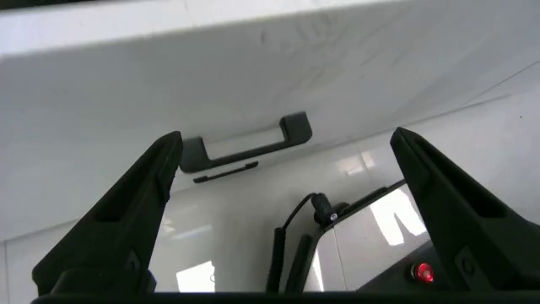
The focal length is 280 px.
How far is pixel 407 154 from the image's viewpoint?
0.11 metres

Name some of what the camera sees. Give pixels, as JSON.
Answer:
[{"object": "handle", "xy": [245, 151]}]
